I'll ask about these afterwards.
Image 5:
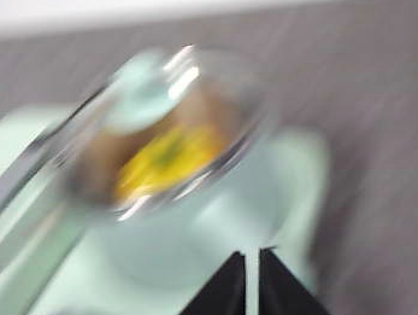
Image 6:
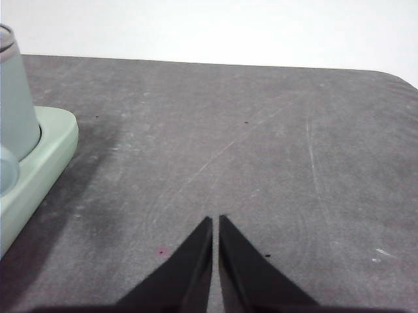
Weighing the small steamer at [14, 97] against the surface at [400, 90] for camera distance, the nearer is the small steamer at [14, 97].
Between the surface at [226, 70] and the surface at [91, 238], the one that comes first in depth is the surface at [91, 238].
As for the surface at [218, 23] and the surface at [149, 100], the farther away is the surface at [218, 23].
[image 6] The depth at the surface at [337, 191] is 33 cm.
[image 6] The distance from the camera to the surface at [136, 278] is 23 cm.
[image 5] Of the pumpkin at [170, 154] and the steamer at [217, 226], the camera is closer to the steamer.
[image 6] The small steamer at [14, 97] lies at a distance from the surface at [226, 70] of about 48 cm.
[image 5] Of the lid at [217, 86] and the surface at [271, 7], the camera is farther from the surface at [271, 7].
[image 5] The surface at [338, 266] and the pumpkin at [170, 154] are 16 cm apart.
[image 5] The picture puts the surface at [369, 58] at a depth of 62 cm.
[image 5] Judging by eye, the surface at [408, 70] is 58 cm from the camera.
